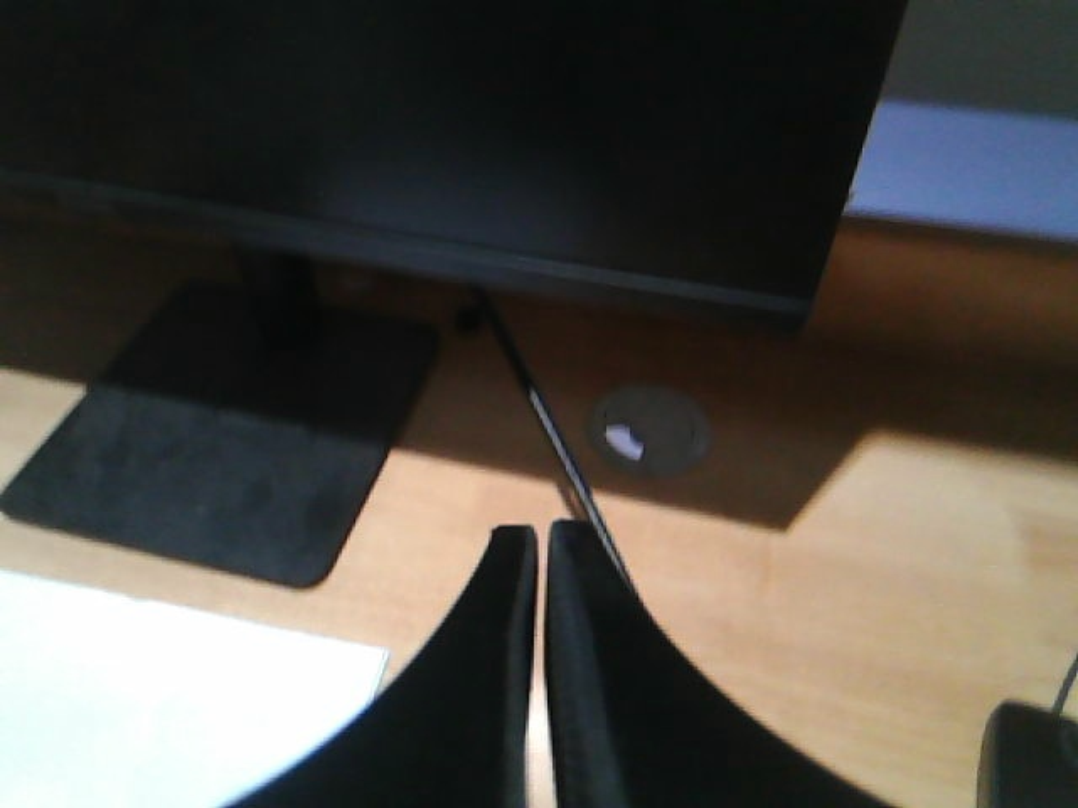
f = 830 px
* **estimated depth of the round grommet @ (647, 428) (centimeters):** 47
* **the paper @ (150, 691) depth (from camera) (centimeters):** 35
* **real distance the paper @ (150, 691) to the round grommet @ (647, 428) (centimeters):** 27
